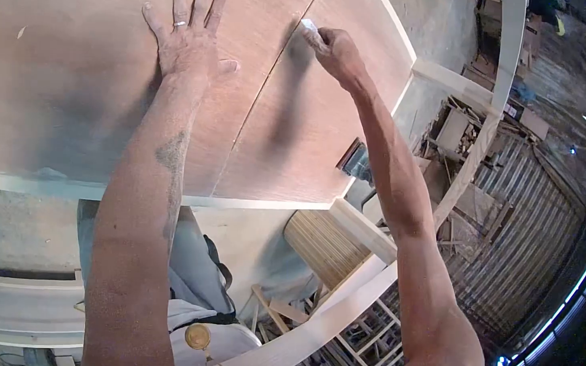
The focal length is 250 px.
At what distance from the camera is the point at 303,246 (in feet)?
5.791

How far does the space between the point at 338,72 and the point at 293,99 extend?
6.39 inches

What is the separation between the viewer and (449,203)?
25.73 inches

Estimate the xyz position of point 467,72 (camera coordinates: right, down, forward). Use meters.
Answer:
(2.365, -1.432, 2.420)

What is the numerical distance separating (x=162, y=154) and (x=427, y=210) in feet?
1.062

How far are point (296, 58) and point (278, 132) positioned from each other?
15.8cm

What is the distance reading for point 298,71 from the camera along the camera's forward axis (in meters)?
0.436

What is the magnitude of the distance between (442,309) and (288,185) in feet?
1.576

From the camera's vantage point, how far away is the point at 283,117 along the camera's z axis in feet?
1.589

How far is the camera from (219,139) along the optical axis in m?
0.410

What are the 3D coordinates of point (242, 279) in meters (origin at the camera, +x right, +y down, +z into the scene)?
(-0.421, 0.826, 1.949)

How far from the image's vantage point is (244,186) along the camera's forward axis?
52.0 cm

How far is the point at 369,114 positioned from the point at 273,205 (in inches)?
15.74

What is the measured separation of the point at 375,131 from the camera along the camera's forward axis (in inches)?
12.79

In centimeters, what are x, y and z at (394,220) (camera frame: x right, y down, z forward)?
(14.2, 5.2, 32.1)

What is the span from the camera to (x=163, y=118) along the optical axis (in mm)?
189

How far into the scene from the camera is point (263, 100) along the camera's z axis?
42.6cm

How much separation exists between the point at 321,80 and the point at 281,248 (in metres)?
1.831
